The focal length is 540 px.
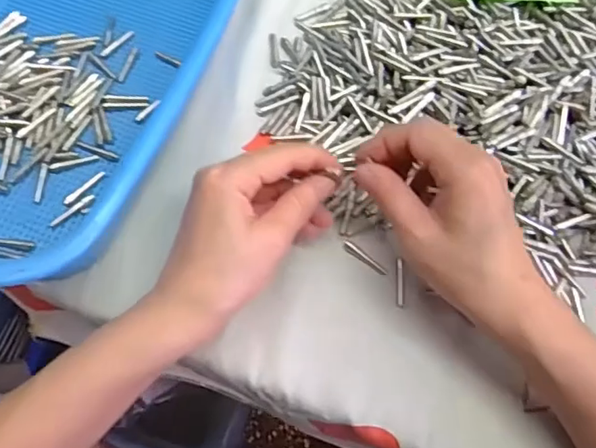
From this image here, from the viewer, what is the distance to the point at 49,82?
1.158ft

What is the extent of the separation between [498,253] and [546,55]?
6.87 inches

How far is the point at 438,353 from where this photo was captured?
0.31 meters

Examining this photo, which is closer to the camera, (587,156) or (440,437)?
(440,437)

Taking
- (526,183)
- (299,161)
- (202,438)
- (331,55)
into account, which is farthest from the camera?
(202,438)

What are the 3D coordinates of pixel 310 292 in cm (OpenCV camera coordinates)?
(0.7, 3.8, 32.1)

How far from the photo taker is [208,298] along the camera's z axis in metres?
0.26

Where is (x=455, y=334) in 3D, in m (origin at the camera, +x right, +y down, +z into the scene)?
(0.089, 0.061, 0.314)

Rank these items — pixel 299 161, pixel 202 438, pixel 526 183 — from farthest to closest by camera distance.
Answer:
pixel 202 438 > pixel 526 183 > pixel 299 161

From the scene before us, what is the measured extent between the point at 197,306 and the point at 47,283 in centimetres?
10.8

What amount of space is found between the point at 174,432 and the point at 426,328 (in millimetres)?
762

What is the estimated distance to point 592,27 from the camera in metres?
0.36

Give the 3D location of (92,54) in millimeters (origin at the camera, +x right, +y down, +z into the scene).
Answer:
(-145, -120, 366)

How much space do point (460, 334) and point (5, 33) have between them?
0.36 metres

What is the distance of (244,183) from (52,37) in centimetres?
21.2

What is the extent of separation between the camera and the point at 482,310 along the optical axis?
26.1 centimetres

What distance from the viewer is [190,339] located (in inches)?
10.25

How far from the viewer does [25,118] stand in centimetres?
34.2

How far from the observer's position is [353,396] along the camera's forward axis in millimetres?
304

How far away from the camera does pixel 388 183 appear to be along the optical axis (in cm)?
28.3

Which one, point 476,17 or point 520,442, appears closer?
point 520,442

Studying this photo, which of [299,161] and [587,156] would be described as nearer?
[299,161]

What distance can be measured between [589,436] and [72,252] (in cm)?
25.4
